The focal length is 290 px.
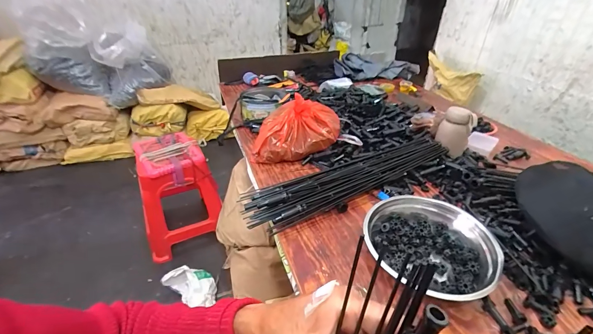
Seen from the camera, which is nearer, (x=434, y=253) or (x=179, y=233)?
(x=434, y=253)

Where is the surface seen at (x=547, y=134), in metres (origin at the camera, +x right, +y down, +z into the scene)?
(1.475, -0.189, 1.692)

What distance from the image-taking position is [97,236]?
1.633 meters

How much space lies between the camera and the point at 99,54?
2.067m

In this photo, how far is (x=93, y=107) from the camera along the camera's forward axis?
6.704ft

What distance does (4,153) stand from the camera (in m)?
2.050

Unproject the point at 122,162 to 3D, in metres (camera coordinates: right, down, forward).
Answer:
(-1.348, -0.031, 2.228)

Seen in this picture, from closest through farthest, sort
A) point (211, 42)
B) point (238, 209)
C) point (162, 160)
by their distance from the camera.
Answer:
point (238, 209) < point (162, 160) < point (211, 42)

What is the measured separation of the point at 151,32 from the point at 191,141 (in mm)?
1412

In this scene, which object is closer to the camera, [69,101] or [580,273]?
[580,273]

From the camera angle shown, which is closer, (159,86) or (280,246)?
(280,246)

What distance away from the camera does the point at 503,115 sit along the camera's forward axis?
6.408ft

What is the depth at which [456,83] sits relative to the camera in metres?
1.924

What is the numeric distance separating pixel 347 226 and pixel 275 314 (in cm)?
39.0

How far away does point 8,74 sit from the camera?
6.126ft

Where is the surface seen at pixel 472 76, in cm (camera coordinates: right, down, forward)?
(115.6, -59.4, 189.7)

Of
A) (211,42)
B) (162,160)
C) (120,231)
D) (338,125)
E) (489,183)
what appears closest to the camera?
(489,183)

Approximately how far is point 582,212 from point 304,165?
56.7 cm

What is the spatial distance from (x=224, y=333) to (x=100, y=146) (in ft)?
7.972

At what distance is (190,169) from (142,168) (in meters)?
0.201

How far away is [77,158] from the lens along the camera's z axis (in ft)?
7.198

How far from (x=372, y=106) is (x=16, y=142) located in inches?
96.25

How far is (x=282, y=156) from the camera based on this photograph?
2.599 ft
